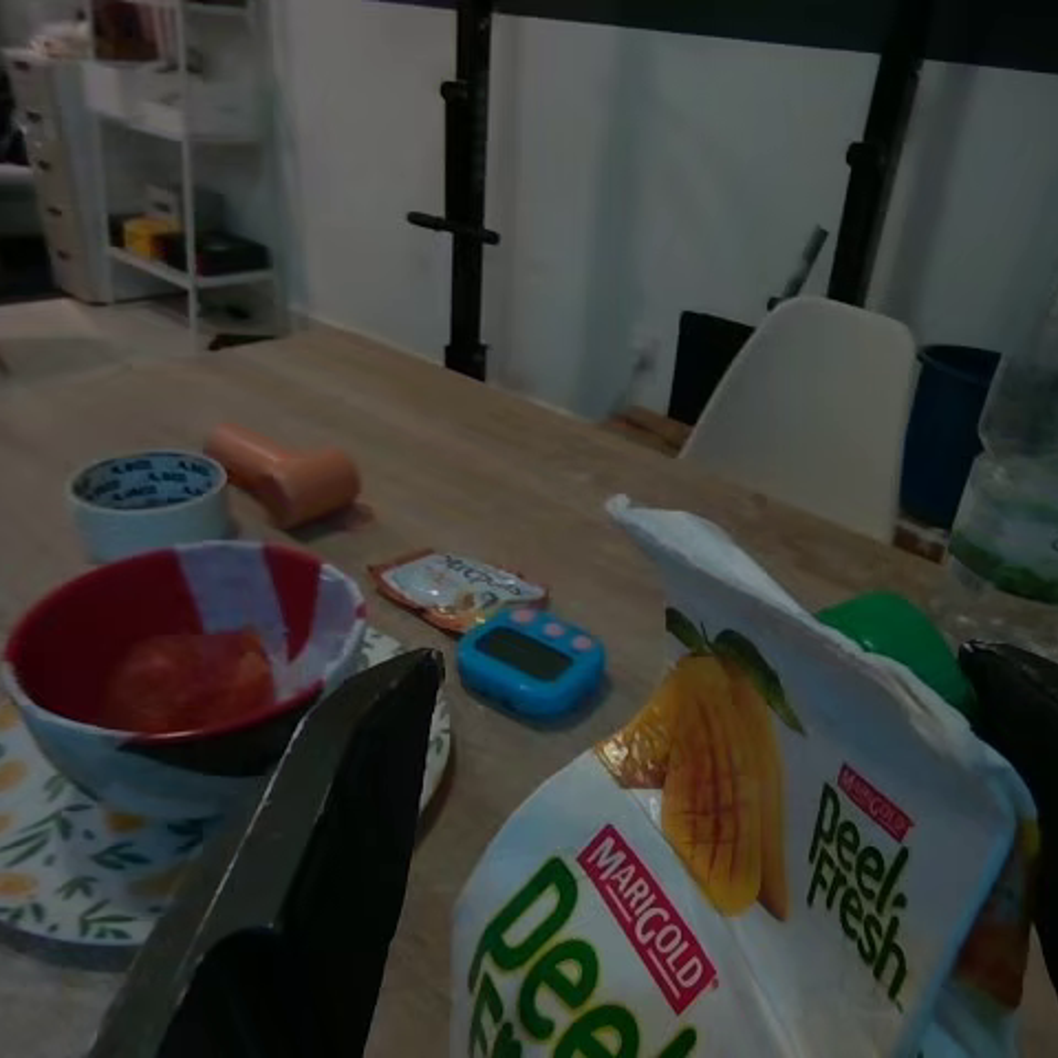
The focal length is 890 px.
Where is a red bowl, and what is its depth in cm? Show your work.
Pixel: (221, 585)
Endpoints: (73, 778), (271, 544)
Apparent span = sqrt((271 - 73)^2 + (778 - 544)^2) = 307 px
True span: about 12.4 cm
Distance from the camera = focal length * true span / apparent span = 890 * 12.4 / 307 = 35.9 cm
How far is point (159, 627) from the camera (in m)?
0.38
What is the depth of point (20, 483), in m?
0.56
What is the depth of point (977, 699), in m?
0.10
